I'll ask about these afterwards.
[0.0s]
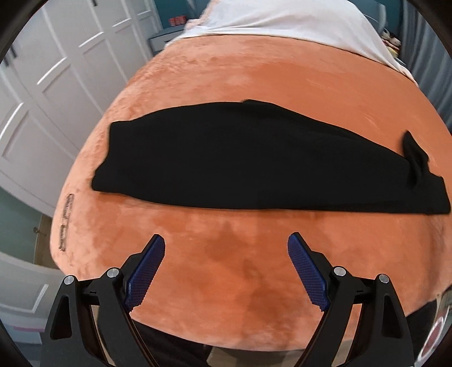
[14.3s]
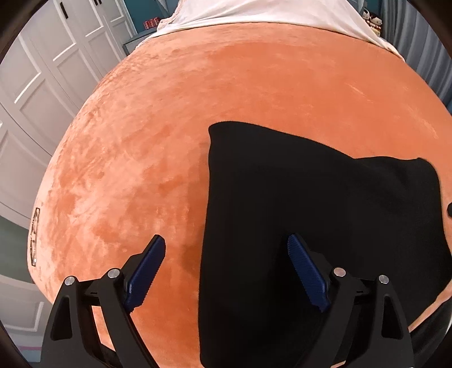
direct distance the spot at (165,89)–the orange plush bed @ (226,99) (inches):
6
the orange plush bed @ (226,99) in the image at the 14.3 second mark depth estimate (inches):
10
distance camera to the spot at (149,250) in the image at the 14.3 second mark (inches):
4
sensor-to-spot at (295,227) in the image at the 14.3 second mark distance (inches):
6
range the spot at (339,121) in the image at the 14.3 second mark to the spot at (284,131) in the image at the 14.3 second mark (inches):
4
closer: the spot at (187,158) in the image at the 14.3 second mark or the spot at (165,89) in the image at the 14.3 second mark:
spot at (187,158) in the image at the 14.3 second mark
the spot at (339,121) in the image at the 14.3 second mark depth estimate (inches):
8
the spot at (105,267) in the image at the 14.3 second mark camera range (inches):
6
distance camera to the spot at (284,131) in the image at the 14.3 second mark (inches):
8
